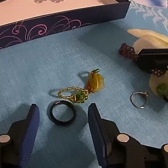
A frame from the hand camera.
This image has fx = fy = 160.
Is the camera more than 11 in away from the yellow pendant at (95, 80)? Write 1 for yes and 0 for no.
0

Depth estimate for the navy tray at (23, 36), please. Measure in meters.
Looks like 0.161 m.

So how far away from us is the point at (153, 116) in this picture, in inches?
5.9 in from the camera.

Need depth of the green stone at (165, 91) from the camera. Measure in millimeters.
About 165 mm from the camera.

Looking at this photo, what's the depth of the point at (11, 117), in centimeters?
It's about 11.9 cm away.

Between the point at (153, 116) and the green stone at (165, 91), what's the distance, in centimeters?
My estimate is 3.6 cm.

